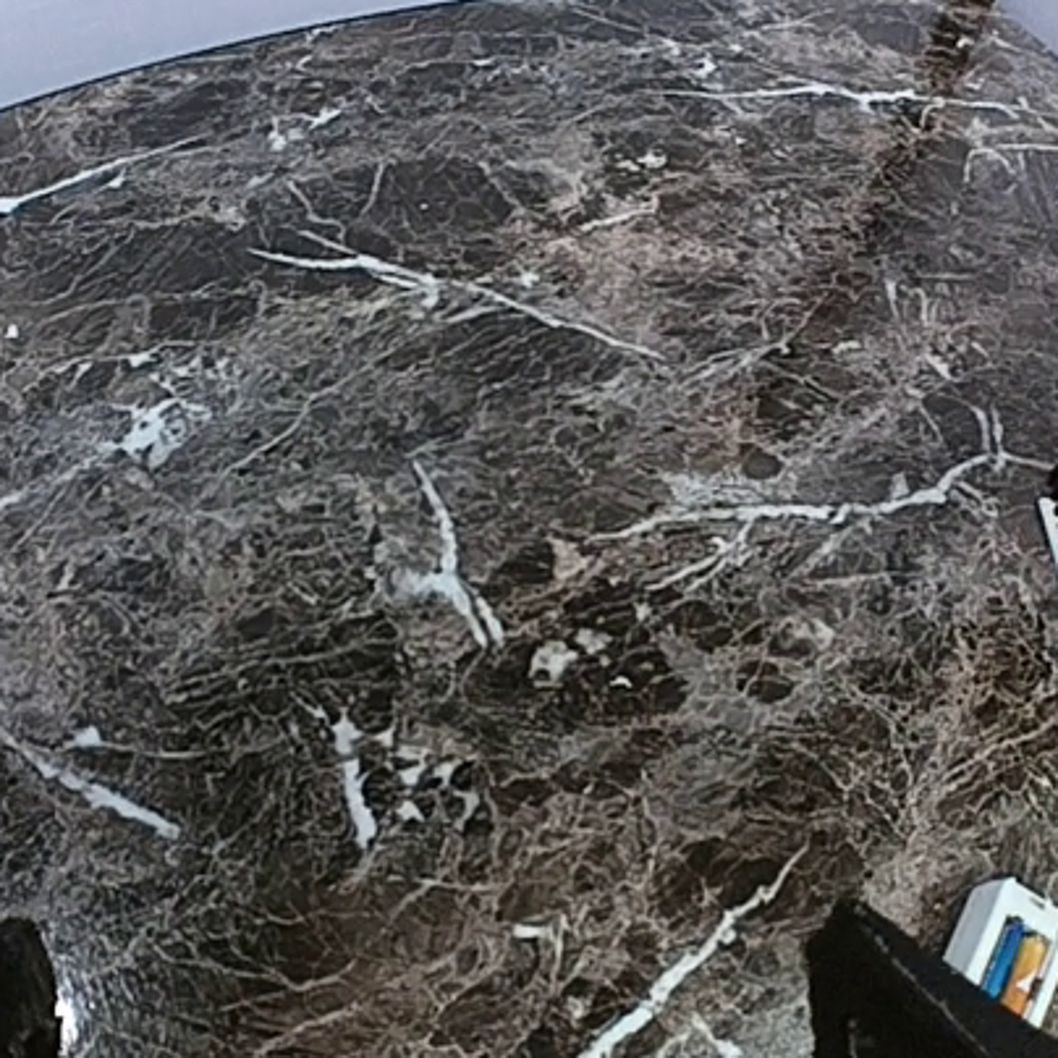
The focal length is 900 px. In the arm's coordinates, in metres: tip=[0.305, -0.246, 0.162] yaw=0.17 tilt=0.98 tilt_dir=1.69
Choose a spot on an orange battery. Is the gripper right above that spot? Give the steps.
Orange battery: pixel (1033, 951)
Where the gripper would land: (402, 992)
Error right in the picture ~ 0.189 m
Error up in the picture ~ -0.014 m (measured parallel to the ground, though from here the point appears above the landing spot)
Picture right, in the arm's axes = (cos(yaw), sin(yaw)) = (cos(0.17), sin(0.17)) = (0.986, 0.169)
Picture up, in the arm's axes = (-sin(yaw), cos(yaw)) = (-0.169, 0.986)
Move = error right * picture right + error up * picture up = 0.189 * (0.986, 0.169) + (-0.014) * (-0.169, 0.986) = (0.189, 0.018) m
Target = tip + move = (0.305, -0.246) + (0.189, 0.018) = (0.494, -0.228) m
Distance to move = sqrt(0.189**2 + 0.018**2) = 0.190 m
Lined up (within 0.02 m)? 0.190 >= 0.02, so no
